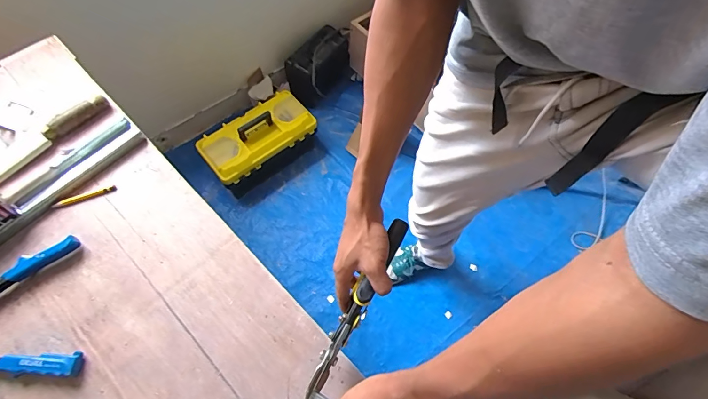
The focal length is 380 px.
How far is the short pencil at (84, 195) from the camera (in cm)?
62.7
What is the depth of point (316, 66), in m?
1.491
